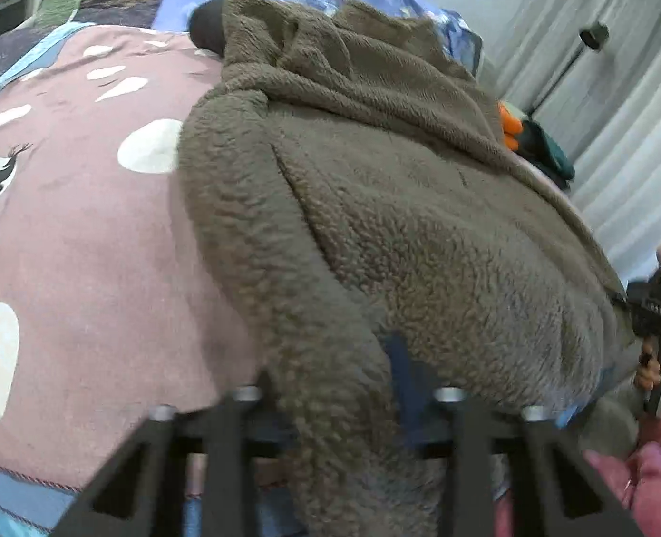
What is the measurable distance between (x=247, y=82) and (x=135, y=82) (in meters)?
0.209

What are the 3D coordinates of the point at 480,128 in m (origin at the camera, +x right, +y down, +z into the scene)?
(0.229, -0.216, 0.371)

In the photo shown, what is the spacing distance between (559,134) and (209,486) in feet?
5.446

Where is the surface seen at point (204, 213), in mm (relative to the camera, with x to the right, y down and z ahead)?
(-56, -24, 119)

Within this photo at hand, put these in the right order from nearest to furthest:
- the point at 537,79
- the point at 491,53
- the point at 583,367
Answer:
the point at 583,367 < the point at 537,79 < the point at 491,53

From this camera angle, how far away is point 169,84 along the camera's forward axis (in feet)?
0.873

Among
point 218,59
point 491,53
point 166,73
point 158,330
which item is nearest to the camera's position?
point 158,330

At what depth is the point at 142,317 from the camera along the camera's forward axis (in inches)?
4.81

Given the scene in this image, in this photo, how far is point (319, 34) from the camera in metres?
0.261

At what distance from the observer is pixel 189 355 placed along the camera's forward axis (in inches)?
4.80

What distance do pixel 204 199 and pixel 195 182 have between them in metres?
0.014

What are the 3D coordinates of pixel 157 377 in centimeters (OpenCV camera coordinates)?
(-7.9, 5.0, 11.0)

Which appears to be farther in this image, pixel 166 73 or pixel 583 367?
pixel 166 73

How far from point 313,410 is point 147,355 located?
0.278 ft

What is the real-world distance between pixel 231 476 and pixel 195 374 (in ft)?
0.248

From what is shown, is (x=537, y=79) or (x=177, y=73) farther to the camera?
(x=537, y=79)

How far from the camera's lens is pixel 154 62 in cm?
30.4

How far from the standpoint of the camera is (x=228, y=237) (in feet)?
0.371

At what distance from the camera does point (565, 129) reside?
968mm

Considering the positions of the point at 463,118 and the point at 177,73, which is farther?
the point at 463,118

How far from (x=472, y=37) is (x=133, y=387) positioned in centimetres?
177.9

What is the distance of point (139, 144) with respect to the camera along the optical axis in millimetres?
191

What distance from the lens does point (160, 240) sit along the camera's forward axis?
150 mm
